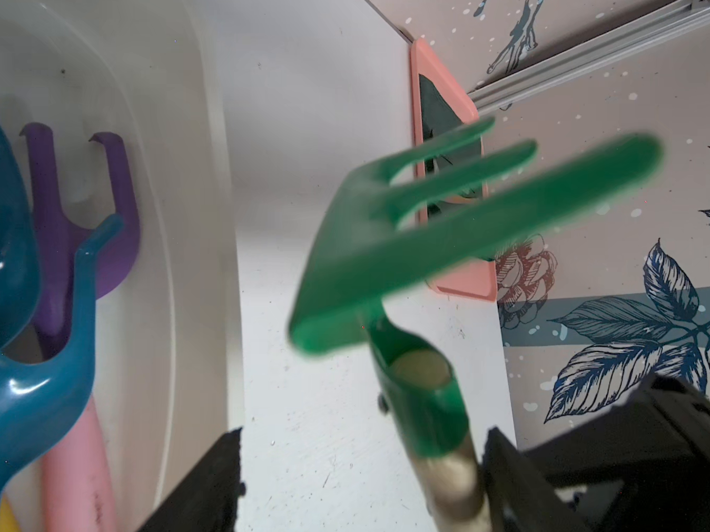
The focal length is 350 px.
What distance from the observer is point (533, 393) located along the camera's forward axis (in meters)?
0.73

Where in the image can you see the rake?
(383, 250)

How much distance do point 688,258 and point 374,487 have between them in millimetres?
615

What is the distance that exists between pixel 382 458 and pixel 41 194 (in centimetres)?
33.0

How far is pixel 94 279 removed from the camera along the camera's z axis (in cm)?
16.5

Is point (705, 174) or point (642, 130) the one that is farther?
point (642, 130)

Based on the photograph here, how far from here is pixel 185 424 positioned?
168mm

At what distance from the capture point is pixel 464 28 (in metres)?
0.59

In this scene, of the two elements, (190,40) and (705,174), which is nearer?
(190,40)

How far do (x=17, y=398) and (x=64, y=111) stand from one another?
13.3 cm

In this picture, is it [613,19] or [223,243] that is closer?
[223,243]

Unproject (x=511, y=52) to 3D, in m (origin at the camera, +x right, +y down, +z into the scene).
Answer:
(0.312, -0.400, 0.676)

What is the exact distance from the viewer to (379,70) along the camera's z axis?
44.9cm

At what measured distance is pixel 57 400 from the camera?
5.72 inches

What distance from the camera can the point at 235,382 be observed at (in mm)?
157

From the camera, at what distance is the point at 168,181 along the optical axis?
0.589 ft

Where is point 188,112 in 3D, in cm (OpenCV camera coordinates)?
(-8.0, -7.0, 16.9)

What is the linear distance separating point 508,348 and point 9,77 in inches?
31.82
